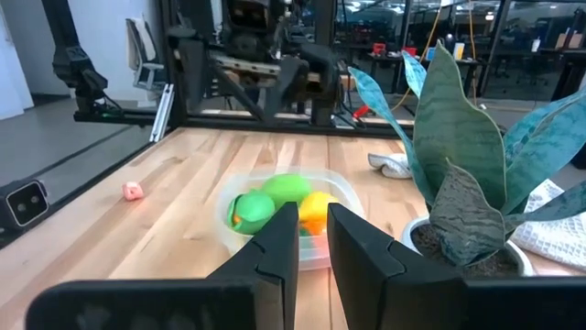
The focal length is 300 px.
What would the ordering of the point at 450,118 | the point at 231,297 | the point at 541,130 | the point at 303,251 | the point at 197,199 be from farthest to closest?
the point at 197,199 → the point at 303,251 → the point at 541,130 → the point at 450,118 → the point at 231,297

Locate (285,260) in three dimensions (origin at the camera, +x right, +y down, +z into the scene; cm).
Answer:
(-0.1, 2.1, 6.5)

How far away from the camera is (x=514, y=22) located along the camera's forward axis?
330.3cm

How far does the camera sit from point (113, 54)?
3.409 meters

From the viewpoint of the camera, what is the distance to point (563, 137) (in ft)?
0.672

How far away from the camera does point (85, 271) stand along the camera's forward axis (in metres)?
0.309

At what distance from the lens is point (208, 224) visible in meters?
0.388

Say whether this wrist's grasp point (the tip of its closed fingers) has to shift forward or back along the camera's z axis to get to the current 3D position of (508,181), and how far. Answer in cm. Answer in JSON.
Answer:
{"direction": "forward", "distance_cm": 9.9}

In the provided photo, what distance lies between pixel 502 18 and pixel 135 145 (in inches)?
162.61

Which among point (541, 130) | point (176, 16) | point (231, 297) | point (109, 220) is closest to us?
point (231, 297)

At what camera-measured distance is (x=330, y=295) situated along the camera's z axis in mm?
287

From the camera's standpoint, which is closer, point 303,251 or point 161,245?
point 303,251

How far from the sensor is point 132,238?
0.358 m

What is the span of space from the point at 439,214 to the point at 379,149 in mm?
447

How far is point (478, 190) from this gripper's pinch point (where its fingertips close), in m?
0.112

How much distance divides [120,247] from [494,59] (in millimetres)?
4252

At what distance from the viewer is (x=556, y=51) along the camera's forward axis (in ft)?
10.222

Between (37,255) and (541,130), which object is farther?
(37,255)

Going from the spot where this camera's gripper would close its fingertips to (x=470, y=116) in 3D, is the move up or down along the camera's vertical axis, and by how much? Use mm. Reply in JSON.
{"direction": "up", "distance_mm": 44}

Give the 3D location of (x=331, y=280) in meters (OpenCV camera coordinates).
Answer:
(0.041, 0.117, 0.305)

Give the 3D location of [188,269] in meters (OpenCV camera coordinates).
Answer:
(-0.110, 0.110, 0.315)

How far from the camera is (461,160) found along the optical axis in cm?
18.0

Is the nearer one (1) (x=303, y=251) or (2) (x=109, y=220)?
(1) (x=303, y=251)

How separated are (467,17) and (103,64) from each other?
4254mm

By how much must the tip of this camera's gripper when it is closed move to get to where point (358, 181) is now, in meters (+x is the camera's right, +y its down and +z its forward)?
(0.102, 0.008, 0.397)

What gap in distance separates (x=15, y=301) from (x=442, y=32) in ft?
13.706

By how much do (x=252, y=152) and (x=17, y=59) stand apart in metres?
4.368
